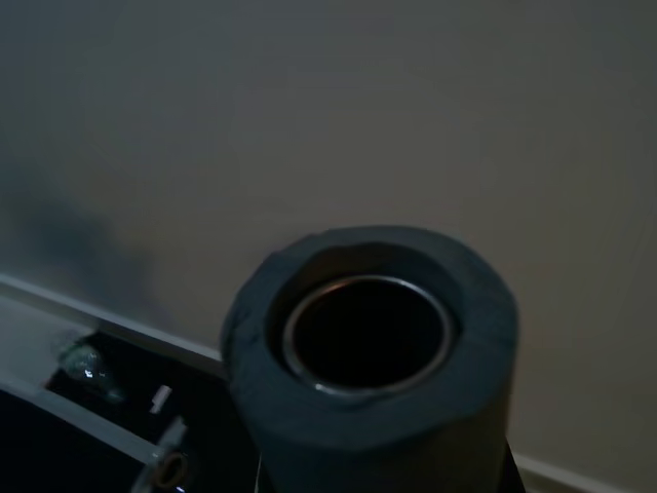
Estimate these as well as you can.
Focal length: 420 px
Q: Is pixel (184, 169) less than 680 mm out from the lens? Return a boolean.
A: True
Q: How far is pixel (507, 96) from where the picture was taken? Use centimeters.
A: 22.2 cm
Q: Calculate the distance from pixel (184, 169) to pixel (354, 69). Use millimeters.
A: 200 mm
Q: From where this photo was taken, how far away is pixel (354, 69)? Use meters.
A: 0.244 m
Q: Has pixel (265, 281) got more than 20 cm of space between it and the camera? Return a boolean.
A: False
